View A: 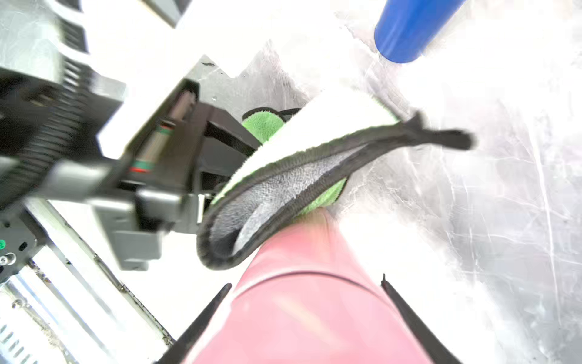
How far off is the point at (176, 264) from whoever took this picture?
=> 23.8 cm
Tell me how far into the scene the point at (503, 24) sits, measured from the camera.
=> 24.5 cm
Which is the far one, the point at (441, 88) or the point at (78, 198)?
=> The point at (441, 88)
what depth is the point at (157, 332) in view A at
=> 23.6 cm
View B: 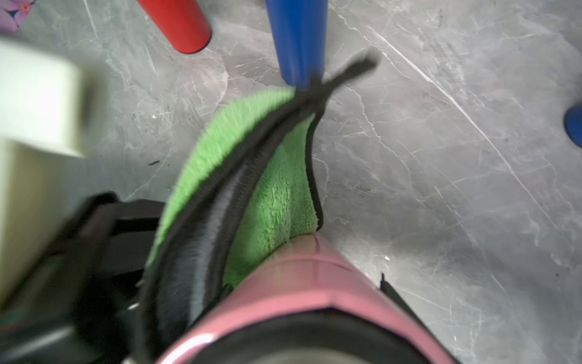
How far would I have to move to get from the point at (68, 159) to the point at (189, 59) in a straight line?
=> 19.9 cm
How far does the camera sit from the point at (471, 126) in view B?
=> 25.3 cm
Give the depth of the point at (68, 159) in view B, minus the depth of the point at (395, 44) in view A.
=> 4.8 cm
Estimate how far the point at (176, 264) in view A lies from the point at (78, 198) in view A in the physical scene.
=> 17.2 cm
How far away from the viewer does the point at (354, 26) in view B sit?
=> 28.6 cm
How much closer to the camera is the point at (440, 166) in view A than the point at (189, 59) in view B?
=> 4.8 cm
